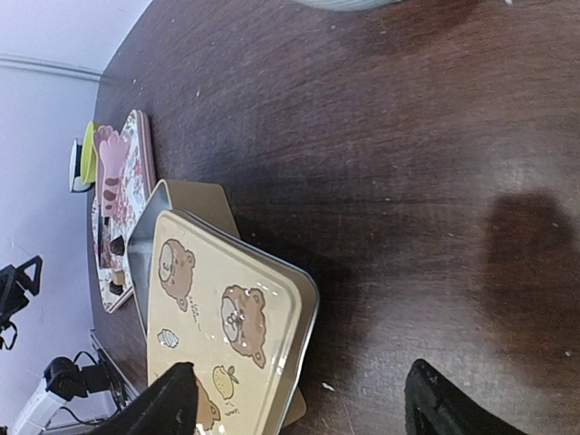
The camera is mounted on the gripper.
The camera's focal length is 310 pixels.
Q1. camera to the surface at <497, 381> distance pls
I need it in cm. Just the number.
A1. 10.4

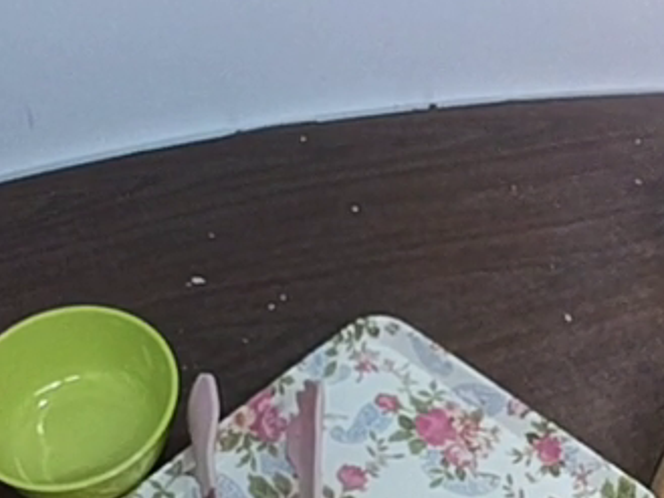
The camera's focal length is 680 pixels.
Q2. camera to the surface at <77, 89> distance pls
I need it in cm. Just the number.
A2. 54.5

